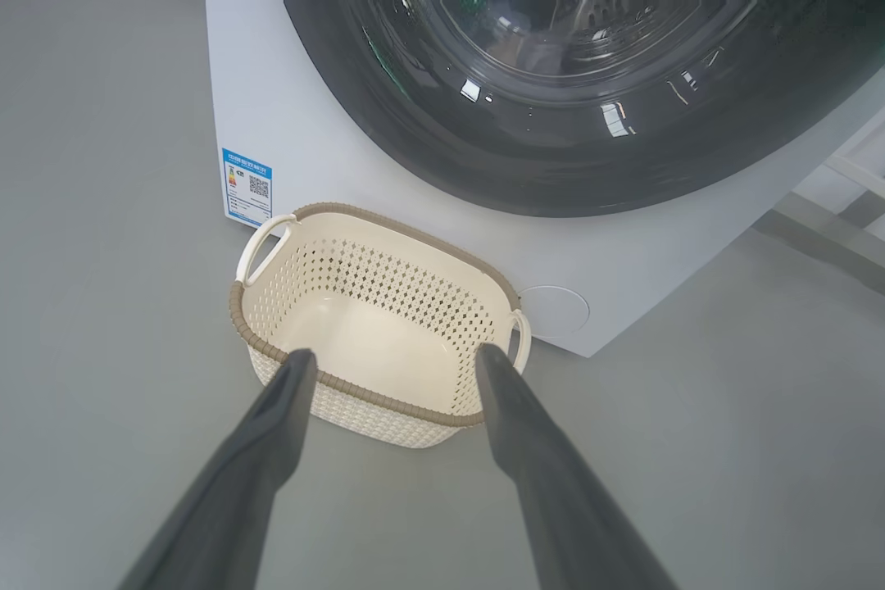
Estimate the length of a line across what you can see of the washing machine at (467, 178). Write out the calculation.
Physical size ≈ 61.4 cm
Edge pixels: (219, 178), (803, 178)
Size in the image = 803 - 219 = 584 px
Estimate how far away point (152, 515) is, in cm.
34.9
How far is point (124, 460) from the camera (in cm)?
37.0
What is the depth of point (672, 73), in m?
0.312
